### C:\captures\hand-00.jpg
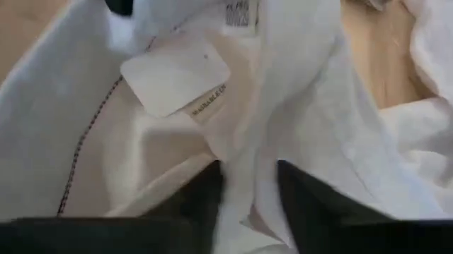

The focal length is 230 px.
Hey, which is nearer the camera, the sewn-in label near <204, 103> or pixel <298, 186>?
Pixel <298, 186>.
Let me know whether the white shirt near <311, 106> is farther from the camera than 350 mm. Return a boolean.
False
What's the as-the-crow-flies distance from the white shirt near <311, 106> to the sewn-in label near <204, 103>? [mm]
Roughly 68 mm.
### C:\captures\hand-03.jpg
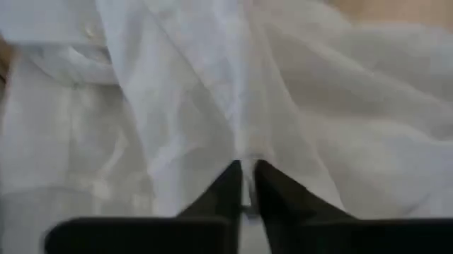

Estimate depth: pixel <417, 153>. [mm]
Roughly 153 mm.
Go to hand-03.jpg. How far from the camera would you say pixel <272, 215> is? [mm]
Roughly 73 mm.
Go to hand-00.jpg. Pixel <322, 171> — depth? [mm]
Roughly 148 mm.
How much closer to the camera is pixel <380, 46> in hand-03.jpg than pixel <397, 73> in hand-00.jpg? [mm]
99 mm.
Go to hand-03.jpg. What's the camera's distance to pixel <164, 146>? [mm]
Roughly 148 mm.
